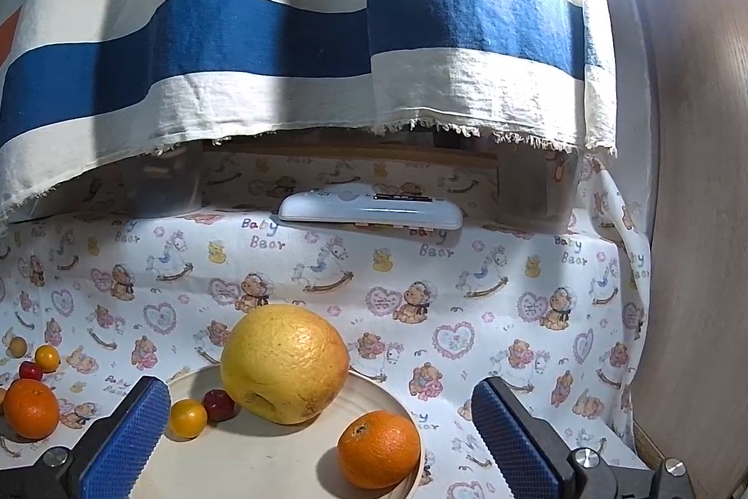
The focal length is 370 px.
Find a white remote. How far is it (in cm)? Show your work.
Location: (339, 203)
Edge pixels: (284, 199), (461, 211)
Apparent size = sqrt((461 - 284)^2 + (211 - 199)^2) = 177 px
Actual size ≈ 13.6 cm
Distance from the camera = focal length * actual size / apparent size = 370 * 13.6 / 177 = 28.4 cm
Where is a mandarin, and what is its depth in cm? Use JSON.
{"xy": [379, 448], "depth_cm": 18.5}
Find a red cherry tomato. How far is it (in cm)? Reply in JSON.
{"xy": [29, 370], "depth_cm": 25.7}
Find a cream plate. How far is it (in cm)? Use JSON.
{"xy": [256, 493], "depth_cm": 19.1}
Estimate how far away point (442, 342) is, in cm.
29.8
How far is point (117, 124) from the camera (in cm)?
24.9
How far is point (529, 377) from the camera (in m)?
0.266
